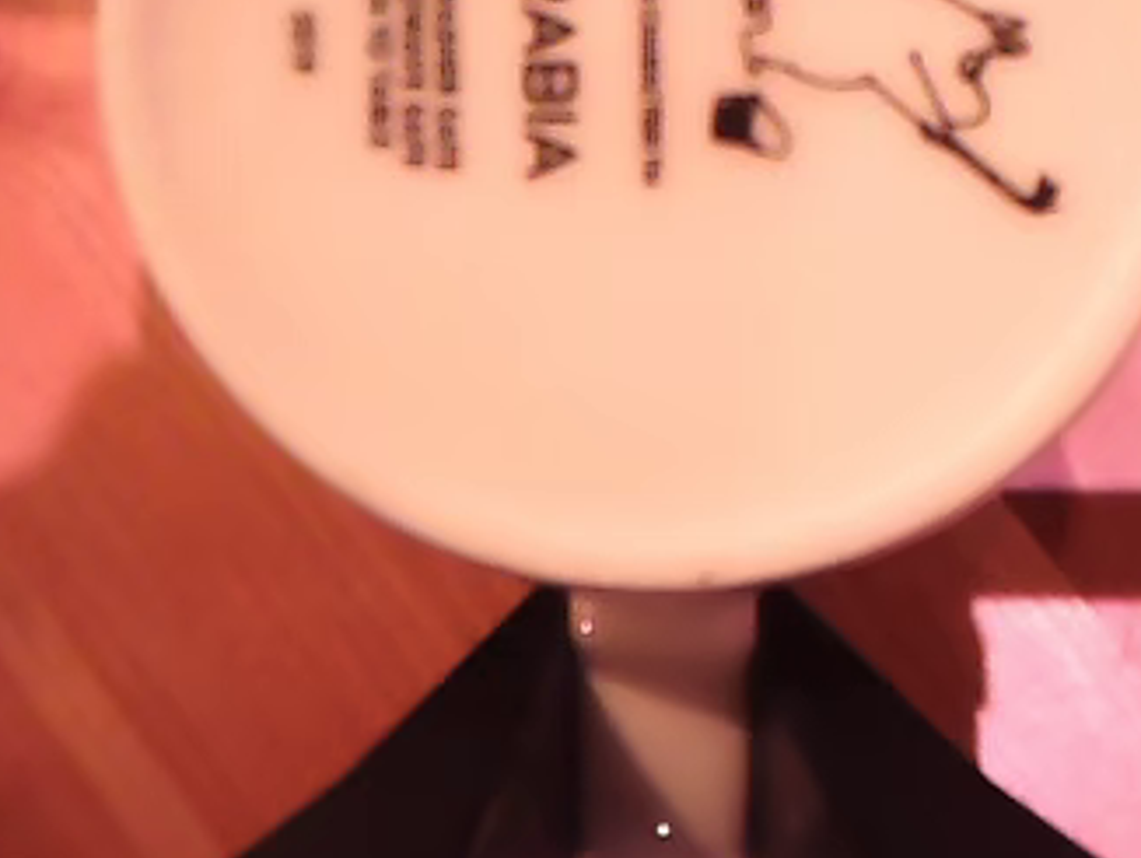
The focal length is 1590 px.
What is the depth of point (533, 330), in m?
0.10
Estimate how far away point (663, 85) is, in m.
0.10
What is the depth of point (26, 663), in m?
0.18
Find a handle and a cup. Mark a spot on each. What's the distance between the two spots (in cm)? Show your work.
Handle: pixel (663, 656), depth ≈ 11.2 cm
Cup: pixel (663, 19), depth ≈ 9.7 cm
Gap across the image ≈ 4.2 cm
Depth gap = 11.2 - 9.7 = 1.5 cm
Distance = sqrt(gap across the image^2 + depth gap^2) = sqrt(4.2^2 + 1.5^2) = 4.5 cm
